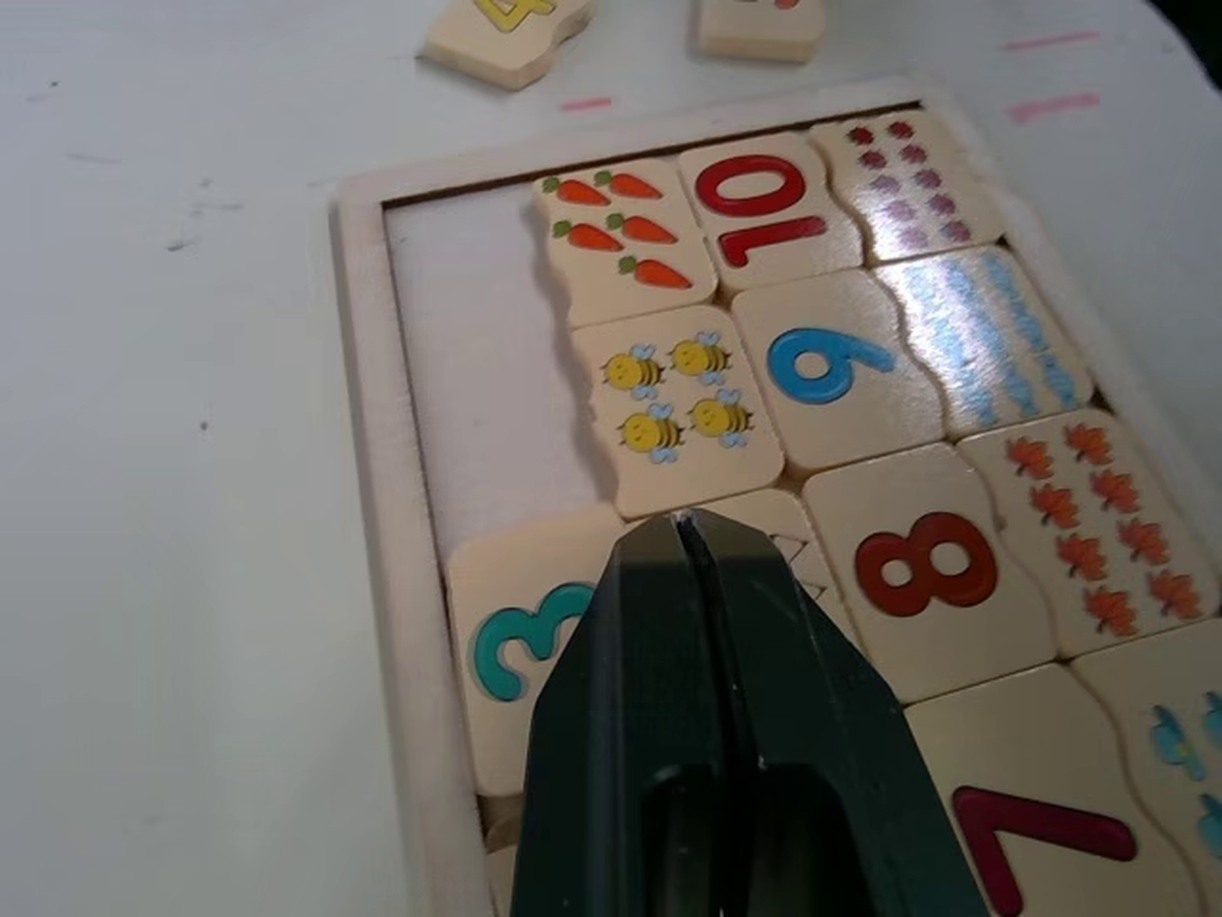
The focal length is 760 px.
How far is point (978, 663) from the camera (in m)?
0.105
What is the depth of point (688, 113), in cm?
15.8
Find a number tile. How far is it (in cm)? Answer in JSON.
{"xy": [948, 616], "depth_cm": 10.8}
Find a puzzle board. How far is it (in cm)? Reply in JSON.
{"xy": [472, 383], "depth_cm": 12.8}
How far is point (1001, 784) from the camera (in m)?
0.098
